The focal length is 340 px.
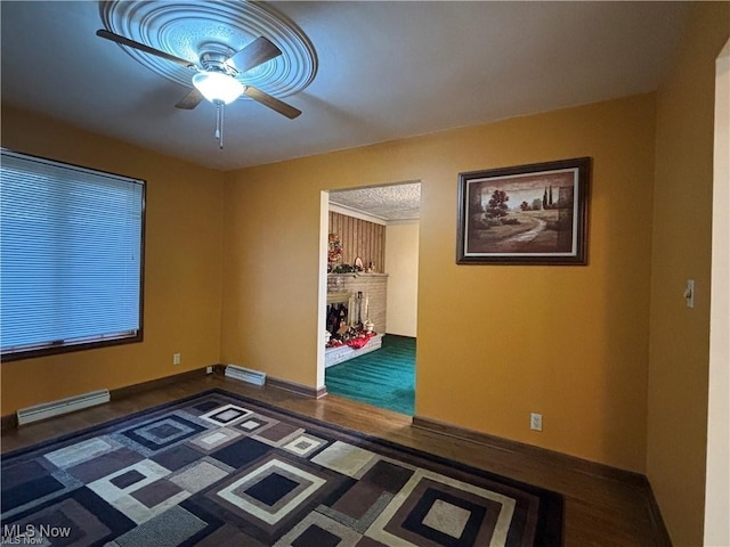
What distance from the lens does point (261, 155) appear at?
12.1 ft

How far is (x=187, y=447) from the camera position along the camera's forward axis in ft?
8.20

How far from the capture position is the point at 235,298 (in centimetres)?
425

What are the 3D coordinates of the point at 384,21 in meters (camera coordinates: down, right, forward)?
(-1.22, 0.10, 1.62)

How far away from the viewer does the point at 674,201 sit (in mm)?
1756

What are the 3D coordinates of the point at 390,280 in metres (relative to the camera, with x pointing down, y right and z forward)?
(0.16, 0.57, 7.44)

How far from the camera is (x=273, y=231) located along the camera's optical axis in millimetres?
3926

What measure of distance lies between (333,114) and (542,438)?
9.58 ft

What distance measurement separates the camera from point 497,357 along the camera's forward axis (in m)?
2.63

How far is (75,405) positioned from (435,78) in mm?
3987

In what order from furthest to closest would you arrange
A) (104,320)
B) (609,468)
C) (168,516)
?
(104,320)
(609,468)
(168,516)

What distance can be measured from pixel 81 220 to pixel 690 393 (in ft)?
14.6

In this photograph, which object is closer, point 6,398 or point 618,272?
point 618,272

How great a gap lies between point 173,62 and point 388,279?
5.99 meters

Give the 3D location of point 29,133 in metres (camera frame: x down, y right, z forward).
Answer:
(-1.15, -2.75, 2.75)

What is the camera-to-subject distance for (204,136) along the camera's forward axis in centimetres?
314

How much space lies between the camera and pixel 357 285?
20.9 ft

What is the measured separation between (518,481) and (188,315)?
3700 millimetres

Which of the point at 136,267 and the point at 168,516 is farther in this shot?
the point at 136,267

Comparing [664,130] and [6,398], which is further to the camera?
[6,398]

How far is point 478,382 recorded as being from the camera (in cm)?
271

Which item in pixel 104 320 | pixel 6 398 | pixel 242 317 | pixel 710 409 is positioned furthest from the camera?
pixel 242 317

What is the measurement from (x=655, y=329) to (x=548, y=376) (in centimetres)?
73
